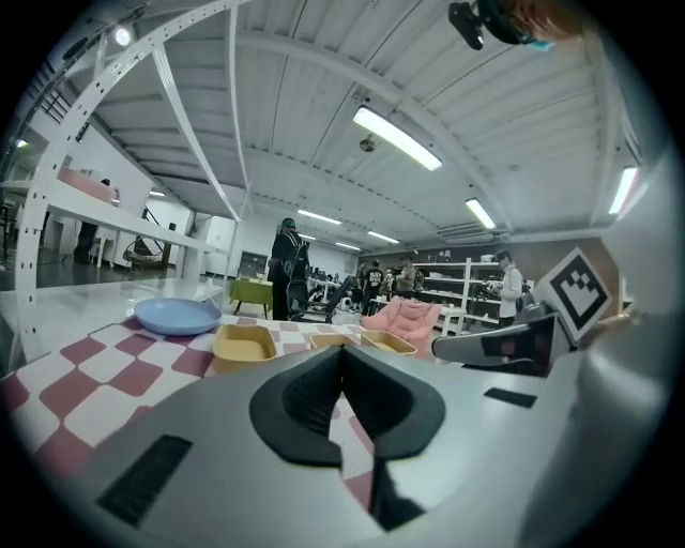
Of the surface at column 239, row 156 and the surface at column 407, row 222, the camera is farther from the surface at column 407, row 222.
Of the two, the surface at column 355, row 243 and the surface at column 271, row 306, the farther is the surface at column 355, row 243.
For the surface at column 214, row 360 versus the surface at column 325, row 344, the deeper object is the surface at column 325, row 344.
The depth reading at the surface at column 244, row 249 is 4.63 metres.
